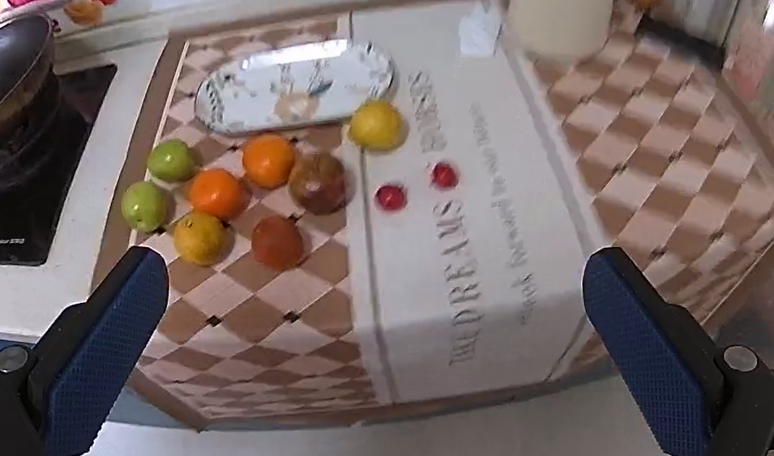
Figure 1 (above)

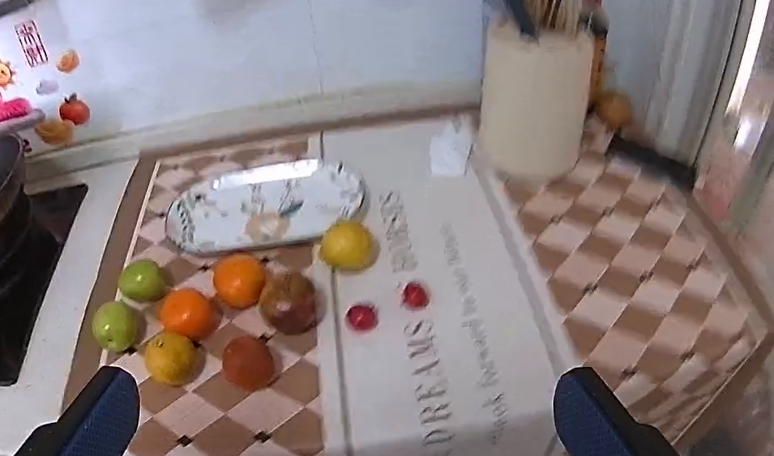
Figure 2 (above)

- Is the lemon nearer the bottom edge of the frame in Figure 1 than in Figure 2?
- No
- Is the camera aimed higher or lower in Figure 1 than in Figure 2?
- Lower
